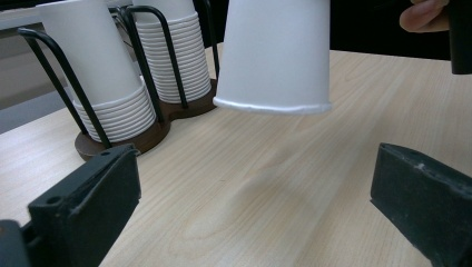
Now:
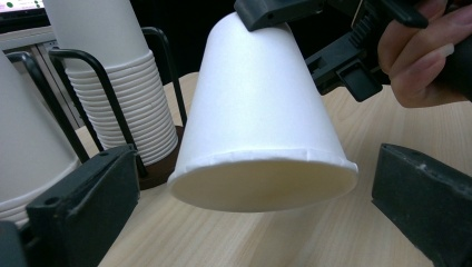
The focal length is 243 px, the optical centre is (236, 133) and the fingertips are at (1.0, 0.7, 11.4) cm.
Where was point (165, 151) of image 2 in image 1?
[201, 92]
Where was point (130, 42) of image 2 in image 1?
[183, 3]
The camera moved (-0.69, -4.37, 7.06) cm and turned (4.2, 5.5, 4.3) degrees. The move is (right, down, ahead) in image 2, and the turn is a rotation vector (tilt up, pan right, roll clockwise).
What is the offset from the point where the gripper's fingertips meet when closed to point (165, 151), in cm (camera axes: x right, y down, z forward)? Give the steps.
Same point in image 1: (201, 92)
Lens distortion: small
With the camera's turn undone = (201, 92) rotated by (-4.2, -5.5, -4.3) degrees = (175, 113)
Parallax in y = 113 - 151 = -38 px
Pixels from centre = 113 - 133 = -20 px
Depth = (focal length × move down - pixels from centre × move ahead) / parallax = (243 × (-4.37) - (-20) × 7.06) / (-38) = (-1061.91 - (-141.2)) / (-38) = -920.71 / (-38) = 24.2 cm
Right of the camera = (x - centre x) × depth / focal length = (165 - 236) × 24.2 / 243 = -7.1 cm
Down from the camera = (y - centre y) × depth / focal length = (151 - 133) × 24.2 / 243 = 1.8 cm
From the fingertips = (right, down, depth) - fingertips = (-7.1, 1.8, 24.2) - (1.0, 0.7, 11.4) = (-8.1, 1.1, 12.8) cm
Would the fingertips close on that exact spot? no
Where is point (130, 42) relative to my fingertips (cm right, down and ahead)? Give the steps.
Same point in image 1: (183, 3)
Lens distortion: small
With the camera's turn undone = (183, 3) rotated by (-4.2, -5.5, -4.3) degrees = (151, 27)
Parallax in x = 151 - 130 = 21 px
Pixels from centre = 151 - 236 = -85 px
Depth = (focal length × move right - pixels from centre × move ahead) / parallax = (243 × (-0.69) - (-85) × 7.06) / 21 = (-167.67 - (-600.1)) / 21 = 432.43 / 21 = 20.6 cm
Right of the camera = (x - centre x) × depth / focal length = (130 - 236) × 20.6 / 243 = -9.0 cm
Down from the camera = (y - centre y) × depth / focal length = (42 - 133) × 20.6 / 243 = -7.7 cm
From the fingertips = (right, down, depth) - fingertips = (-9.0, -7.7, 20.6) - (1.0, 0.7, 11.4) = (-10.0, -8.4, 9.2) cm
Would the fingertips close on that exact spot? no
